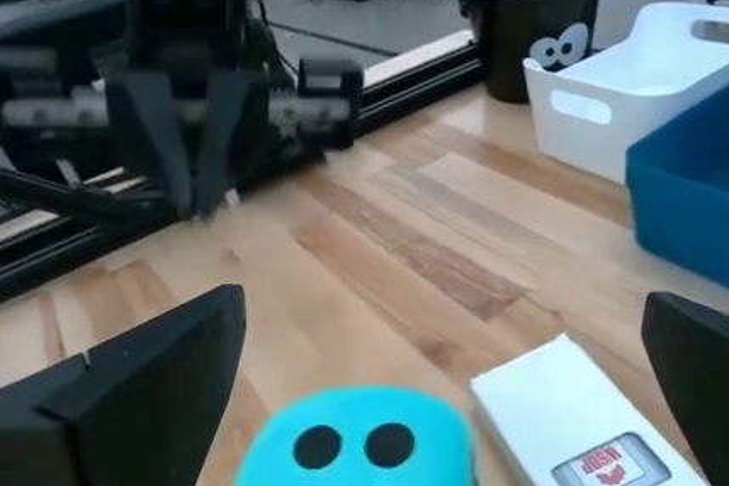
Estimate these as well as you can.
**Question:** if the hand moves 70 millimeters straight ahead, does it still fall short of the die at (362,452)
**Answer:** No.

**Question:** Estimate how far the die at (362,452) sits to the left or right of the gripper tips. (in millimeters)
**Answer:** Left: 21 millimeters.

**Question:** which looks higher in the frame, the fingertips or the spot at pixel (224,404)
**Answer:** The fingertips.

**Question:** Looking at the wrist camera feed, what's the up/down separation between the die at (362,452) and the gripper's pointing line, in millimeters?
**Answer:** Down: 84 millimeters.

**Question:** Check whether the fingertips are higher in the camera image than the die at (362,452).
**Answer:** Yes.

